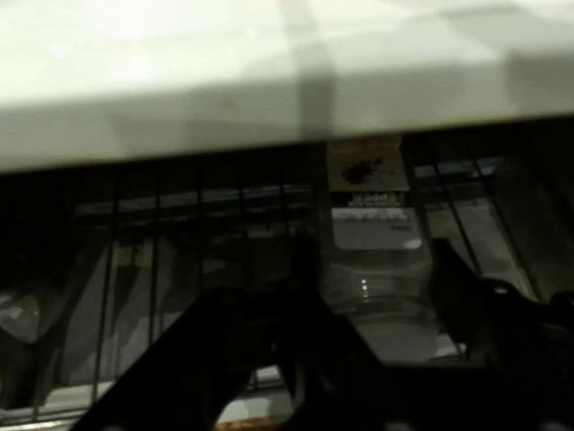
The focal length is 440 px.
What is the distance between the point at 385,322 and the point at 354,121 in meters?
0.084

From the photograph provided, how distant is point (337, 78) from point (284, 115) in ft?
0.034

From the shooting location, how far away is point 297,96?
0.070 m

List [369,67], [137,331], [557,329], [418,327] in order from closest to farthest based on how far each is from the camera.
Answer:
[369,67]
[557,329]
[418,327]
[137,331]

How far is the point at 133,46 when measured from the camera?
6.9 cm

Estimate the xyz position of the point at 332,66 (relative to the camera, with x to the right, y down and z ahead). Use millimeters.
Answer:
(7, -23, 68)

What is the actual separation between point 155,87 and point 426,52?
42mm

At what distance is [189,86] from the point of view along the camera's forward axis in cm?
6.7

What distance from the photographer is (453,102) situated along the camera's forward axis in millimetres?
73

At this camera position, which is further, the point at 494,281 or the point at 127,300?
the point at 127,300

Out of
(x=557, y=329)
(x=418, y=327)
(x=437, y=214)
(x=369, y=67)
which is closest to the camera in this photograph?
(x=369, y=67)

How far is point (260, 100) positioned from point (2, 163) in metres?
0.045

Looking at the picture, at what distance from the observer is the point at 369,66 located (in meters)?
0.068

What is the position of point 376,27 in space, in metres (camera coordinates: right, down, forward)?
(0.014, -0.030, 0.070)

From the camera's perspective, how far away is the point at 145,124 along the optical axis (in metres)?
0.071

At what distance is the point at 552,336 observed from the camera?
11.4cm

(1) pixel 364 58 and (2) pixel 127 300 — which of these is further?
(2) pixel 127 300

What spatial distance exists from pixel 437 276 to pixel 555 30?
94mm

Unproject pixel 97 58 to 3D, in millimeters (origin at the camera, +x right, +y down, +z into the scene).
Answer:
(-29, -24, 68)

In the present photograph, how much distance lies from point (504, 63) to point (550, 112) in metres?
0.015

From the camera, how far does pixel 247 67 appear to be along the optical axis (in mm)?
68

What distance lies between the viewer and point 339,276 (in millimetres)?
143
